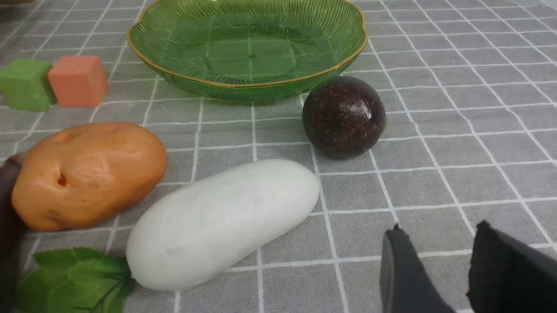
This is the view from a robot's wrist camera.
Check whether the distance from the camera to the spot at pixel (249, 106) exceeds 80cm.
No

